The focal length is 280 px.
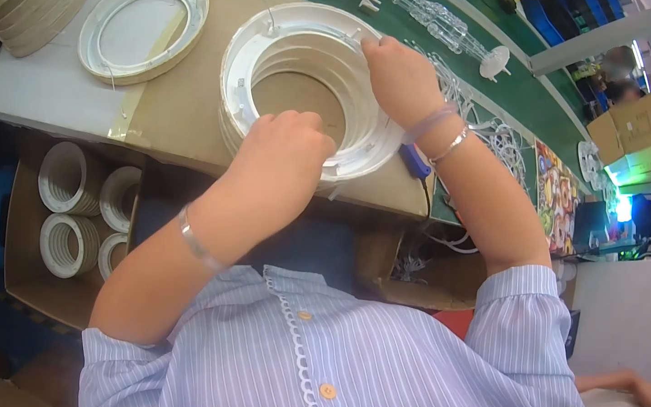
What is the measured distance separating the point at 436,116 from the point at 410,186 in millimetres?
223

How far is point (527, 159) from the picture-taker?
0.605m

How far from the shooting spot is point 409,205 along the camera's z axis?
1.476 feet

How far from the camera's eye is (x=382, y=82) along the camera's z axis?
0.867ft

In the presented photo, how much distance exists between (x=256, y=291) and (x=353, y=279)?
30.4 cm

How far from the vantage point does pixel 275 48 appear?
0.313 m

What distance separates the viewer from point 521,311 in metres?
0.190

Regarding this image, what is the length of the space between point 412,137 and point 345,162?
80mm

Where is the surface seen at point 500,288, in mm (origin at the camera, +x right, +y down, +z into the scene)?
(174, 87, 232)

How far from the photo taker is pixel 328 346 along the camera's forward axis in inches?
7.79

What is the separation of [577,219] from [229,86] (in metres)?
1.142

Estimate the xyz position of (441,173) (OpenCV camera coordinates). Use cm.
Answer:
(11.6, -3.0, 26.3)

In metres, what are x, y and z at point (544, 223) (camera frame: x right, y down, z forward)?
(0.631, 0.062, 0.628)

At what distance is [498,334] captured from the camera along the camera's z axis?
194 mm

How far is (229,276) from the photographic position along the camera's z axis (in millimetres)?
407

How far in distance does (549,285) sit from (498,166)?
134 mm

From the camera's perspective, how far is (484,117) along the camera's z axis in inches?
22.75
